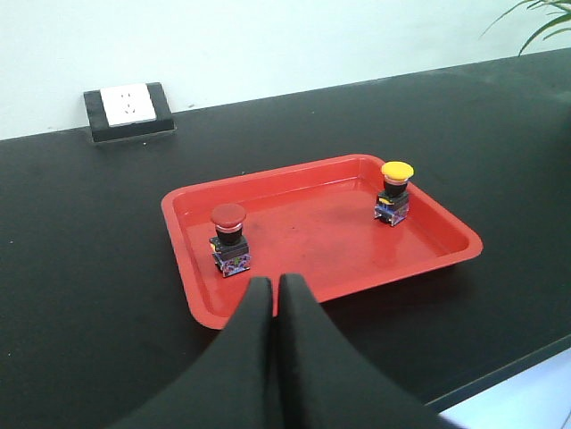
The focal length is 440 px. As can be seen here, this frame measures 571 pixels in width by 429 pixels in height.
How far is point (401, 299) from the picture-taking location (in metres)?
0.47

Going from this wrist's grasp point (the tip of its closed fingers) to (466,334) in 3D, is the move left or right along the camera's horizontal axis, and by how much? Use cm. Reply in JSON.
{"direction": "right", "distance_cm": 18.1}

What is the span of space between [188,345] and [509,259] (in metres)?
0.38

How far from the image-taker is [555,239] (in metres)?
0.55

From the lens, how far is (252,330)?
0.286 feet

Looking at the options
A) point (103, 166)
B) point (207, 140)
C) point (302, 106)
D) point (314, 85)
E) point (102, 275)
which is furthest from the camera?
point (314, 85)

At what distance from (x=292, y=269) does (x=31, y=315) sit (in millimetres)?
276

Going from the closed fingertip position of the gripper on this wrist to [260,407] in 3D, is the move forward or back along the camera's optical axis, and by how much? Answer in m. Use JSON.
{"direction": "back", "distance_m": 0.056}

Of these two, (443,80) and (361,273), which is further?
(443,80)

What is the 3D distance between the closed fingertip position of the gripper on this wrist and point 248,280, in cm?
37.7

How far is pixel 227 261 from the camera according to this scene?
1.587 ft

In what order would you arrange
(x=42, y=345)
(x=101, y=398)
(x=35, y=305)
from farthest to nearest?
(x=35, y=305) > (x=42, y=345) > (x=101, y=398)

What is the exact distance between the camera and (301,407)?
0.221 feet

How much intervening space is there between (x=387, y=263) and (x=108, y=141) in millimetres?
562

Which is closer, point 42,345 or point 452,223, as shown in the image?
point 42,345

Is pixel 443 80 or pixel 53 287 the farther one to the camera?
pixel 443 80

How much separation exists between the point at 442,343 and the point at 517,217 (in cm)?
26.1

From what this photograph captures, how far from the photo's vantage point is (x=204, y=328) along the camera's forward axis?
17.06 inches

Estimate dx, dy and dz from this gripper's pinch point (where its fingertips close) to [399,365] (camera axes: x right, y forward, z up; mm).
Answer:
(109, 280, -124)

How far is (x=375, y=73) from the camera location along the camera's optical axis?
3.597ft

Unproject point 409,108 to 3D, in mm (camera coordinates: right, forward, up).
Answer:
(276, 931, 180)

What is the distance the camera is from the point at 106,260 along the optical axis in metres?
0.53

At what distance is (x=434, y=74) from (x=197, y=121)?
62.6 cm

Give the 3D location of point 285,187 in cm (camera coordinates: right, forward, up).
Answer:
(1.1, 64.4, 1.0)

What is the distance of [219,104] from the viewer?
96.7cm

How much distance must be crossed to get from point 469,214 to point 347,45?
576 mm

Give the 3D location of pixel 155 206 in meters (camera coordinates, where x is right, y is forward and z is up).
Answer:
(-0.173, 0.626, -0.018)
